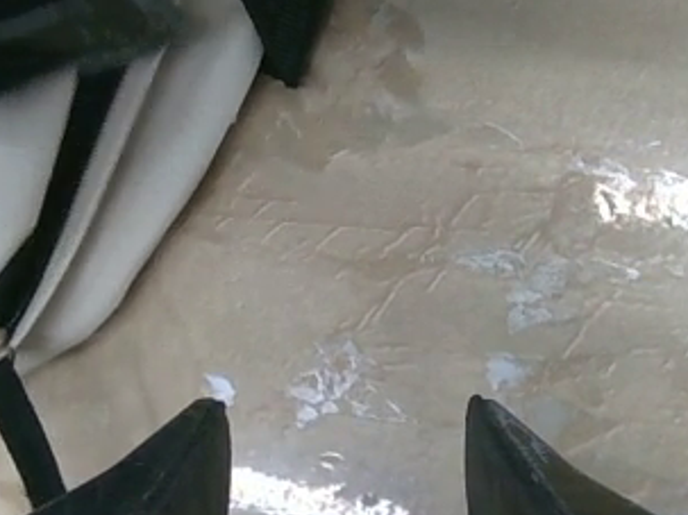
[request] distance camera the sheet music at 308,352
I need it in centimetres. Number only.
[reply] not in view
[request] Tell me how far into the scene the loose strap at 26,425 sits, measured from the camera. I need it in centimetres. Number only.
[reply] 21.4
